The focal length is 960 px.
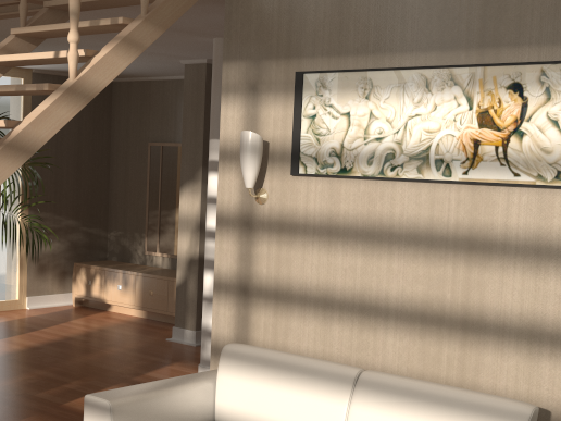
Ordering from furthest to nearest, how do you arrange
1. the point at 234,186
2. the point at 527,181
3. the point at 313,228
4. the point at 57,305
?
1. the point at 57,305
2. the point at 234,186
3. the point at 313,228
4. the point at 527,181

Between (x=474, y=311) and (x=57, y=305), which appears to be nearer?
(x=474, y=311)

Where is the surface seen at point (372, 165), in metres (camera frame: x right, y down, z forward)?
(0.41, -0.20, 4.35)

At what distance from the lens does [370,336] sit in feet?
14.4

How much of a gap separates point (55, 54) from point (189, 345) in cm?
413

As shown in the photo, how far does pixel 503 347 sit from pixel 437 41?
130 cm

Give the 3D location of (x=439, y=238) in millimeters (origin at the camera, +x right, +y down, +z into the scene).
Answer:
(673, 122, 4159)

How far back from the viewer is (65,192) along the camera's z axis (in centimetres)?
989

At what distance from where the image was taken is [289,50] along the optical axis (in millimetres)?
4641

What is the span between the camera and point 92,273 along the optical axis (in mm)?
9691

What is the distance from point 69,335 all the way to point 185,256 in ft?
4.07

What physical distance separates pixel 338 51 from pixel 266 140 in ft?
1.88

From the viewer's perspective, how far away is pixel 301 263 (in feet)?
15.1

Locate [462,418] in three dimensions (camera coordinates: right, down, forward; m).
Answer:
(0.67, 0.76, 3.58)

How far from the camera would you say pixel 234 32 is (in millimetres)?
4854

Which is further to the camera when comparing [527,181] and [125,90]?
[125,90]

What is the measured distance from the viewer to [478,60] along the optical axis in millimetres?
4047

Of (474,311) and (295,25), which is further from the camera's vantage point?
(295,25)

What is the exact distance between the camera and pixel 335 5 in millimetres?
4479

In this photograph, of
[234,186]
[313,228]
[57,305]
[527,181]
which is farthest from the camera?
[57,305]

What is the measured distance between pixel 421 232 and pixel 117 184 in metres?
6.52

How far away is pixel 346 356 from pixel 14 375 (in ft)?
10.2

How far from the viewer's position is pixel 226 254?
16.1ft
